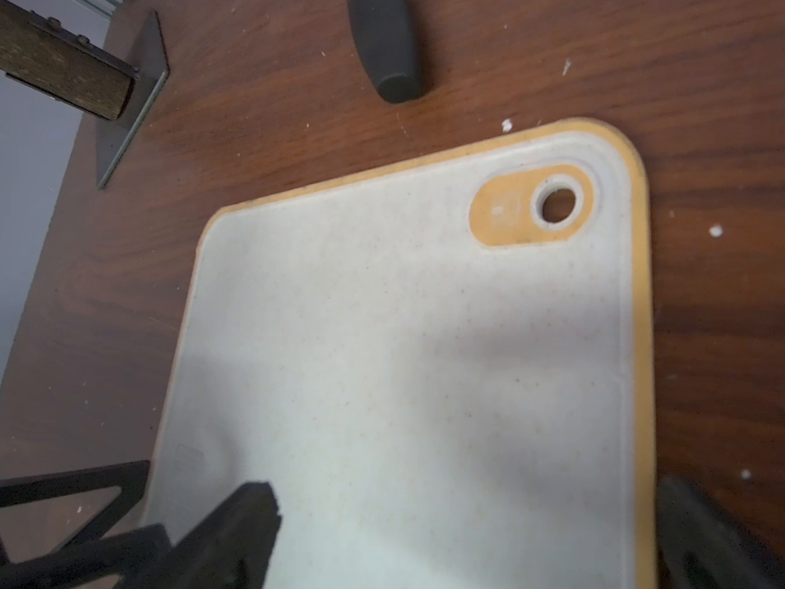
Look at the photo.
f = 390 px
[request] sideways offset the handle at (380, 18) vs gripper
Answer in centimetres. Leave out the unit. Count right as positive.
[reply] -3.3
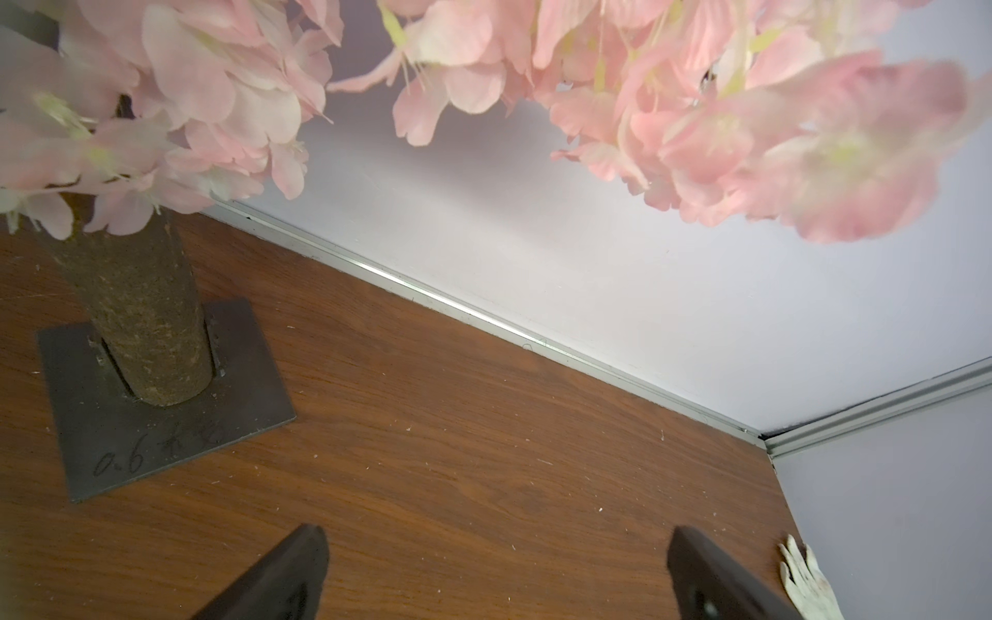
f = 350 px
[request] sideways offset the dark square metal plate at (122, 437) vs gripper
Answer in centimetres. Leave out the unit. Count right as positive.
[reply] -28.6
